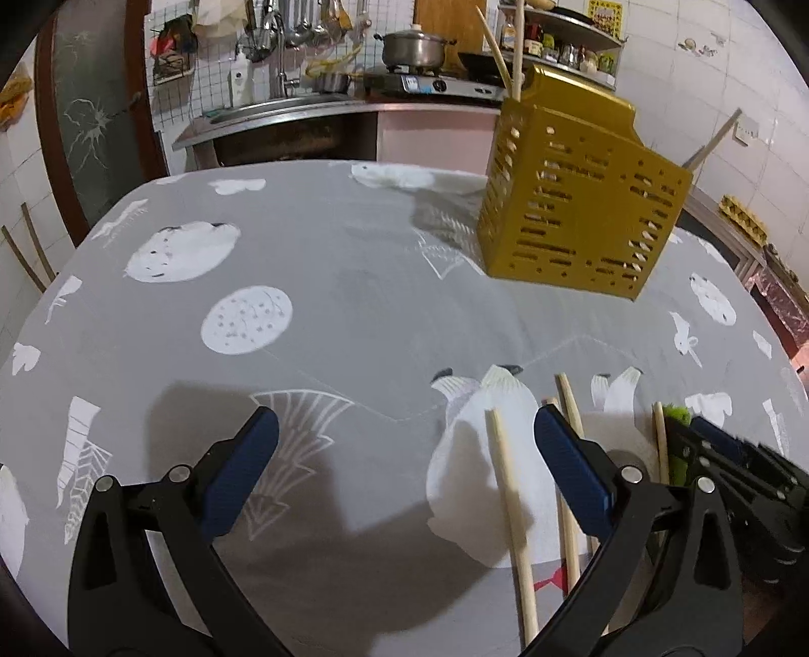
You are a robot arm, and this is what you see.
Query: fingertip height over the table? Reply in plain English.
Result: I'd estimate 1.9 centimetres.
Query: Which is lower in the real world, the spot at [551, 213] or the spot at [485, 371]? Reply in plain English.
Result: It's the spot at [485, 371].
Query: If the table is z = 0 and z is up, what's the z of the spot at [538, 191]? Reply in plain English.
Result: It's 7.1 centimetres up.
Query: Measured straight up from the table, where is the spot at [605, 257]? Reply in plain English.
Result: It's 3.4 centimetres up.
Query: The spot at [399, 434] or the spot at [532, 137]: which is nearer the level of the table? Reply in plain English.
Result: It's the spot at [399, 434].
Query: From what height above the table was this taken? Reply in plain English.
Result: It's 13.9 centimetres up.
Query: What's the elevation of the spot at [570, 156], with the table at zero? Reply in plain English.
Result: It's 10.0 centimetres up.
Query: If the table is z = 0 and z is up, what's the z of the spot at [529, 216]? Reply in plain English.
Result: Its height is 5.0 centimetres.
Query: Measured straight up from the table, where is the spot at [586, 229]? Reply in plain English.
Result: It's 5.3 centimetres up.
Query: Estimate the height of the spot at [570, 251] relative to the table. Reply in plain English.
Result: Its height is 3.1 centimetres.
